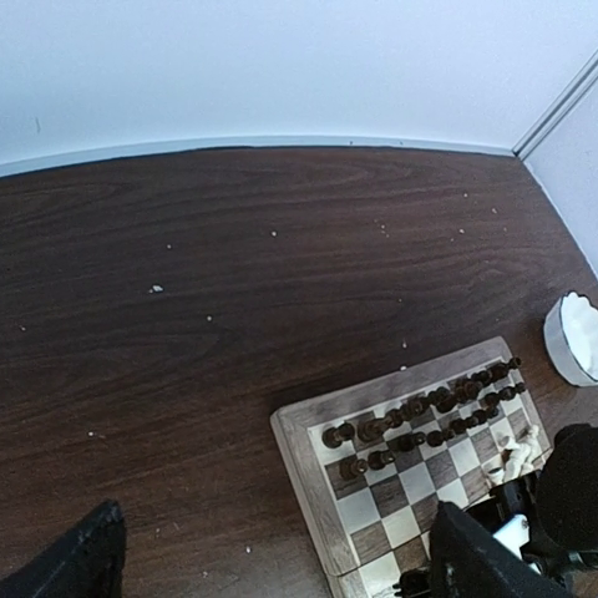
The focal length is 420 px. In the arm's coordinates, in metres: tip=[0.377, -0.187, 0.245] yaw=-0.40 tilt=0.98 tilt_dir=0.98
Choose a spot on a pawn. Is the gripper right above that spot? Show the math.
Pawn: pixel (340, 435)
Going straight down, the gripper lands at: (196, 528)
Offset right in the image ≈ 0.097 m
Offset up in the image ≈ 0.070 m
Image right, in the arm's axes = (cos(yaw), sin(yaw)) = (cos(-0.40), sin(-0.40)) = (0.921, -0.389)
Image up, in the arm's axes = (-sin(yaw), cos(yaw)) = (0.389, 0.921)
Move = offset right * image right + offset up * image up = 0.097 * (0.921, -0.389) + 0.070 * (0.389, 0.921) = (0.117, 0.027) m
New position = tip + move = (0.377, -0.187) + (0.117, 0.027) = (0.494, -0.160) m
Distance to move = sqrt(0.117^2 + 0.027^2) = 0.120 m
Lined up (within 0.02 m)? 0.120 >= 0.02, so no
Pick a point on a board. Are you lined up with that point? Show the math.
Board: pixel (368, 522)
Going straight down, the gripper lands at: (196, 528)
Offset right in the image ≈ 0.133 m
Offset up in the image ≈ 0.005 m
Image right, in the arm's axes = (cos(yaw), sin(yaw)) = (cos(-0.40), sin(-0.40)) = (0.921, -0.389)
Image up, in the arm's axes = (-sin(yaw), cos(yaw)) = (0.389, 0.921)
Move = offset right * image right + offset up * image up = 0.133 * (0.921, -0.389) + 0.005 * (0.389, 0.921) = (0.124, -0.047) m
New position = tip + move = (0.377, -0.187) + (0.124, -0.047) = (0.501, -0.234) m
Distance to move = sqrt(0.124^2 + (-0.047)^2) = 0.133 m
Lined up (within 0.02 m)? 0.133 >= 0.02, so no
